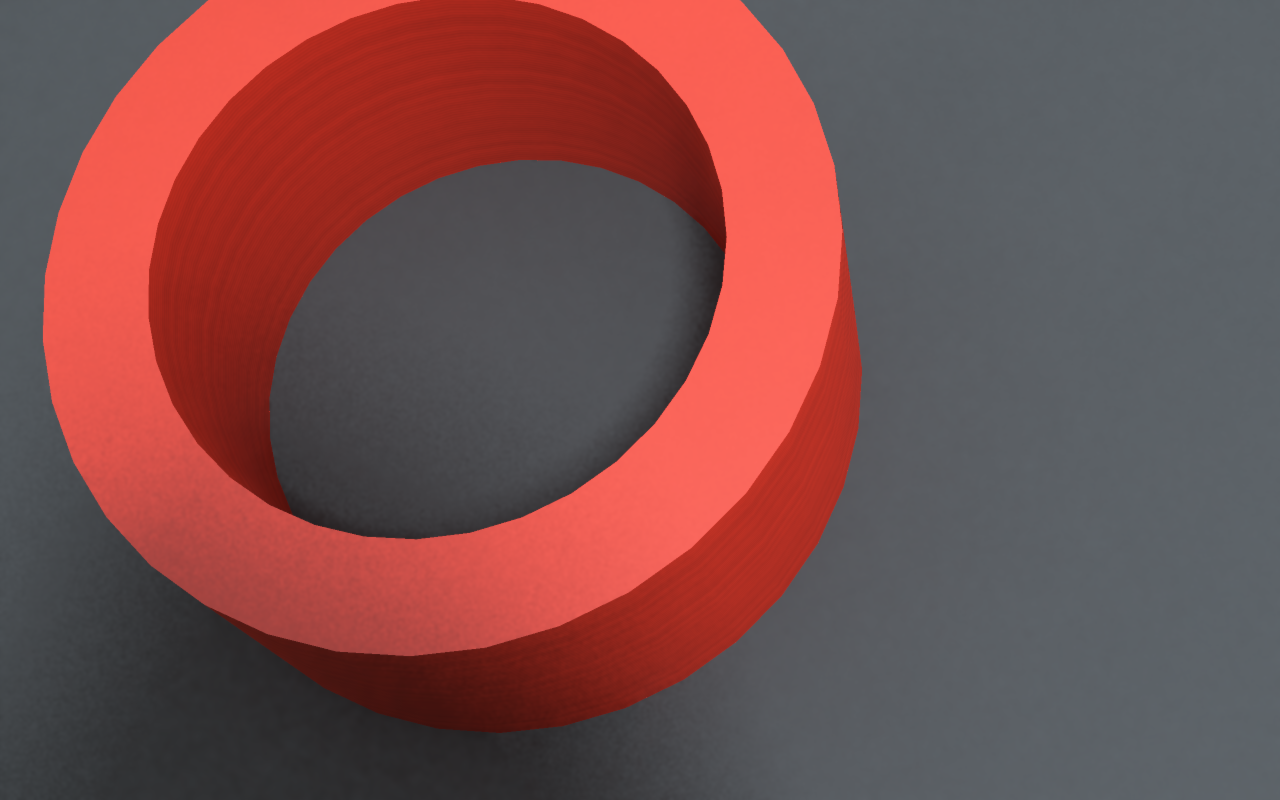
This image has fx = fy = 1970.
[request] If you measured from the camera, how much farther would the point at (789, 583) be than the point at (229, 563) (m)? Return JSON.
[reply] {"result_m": 0.037}
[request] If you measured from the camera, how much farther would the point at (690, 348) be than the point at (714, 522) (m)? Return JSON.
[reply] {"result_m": 0.060}
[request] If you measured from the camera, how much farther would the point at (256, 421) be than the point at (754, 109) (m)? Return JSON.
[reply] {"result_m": 0.042}
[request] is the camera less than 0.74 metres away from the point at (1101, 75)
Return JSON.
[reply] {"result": true}
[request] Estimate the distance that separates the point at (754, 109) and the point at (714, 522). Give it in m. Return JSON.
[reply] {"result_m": 0.055}
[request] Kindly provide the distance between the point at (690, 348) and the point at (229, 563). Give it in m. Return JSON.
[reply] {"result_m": 0.083}
